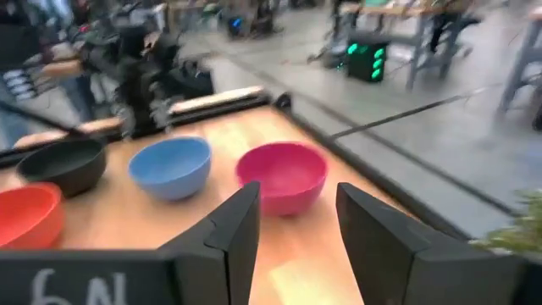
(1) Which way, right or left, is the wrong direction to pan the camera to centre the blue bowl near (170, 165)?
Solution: right
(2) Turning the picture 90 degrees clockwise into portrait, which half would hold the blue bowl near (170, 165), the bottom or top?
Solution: top
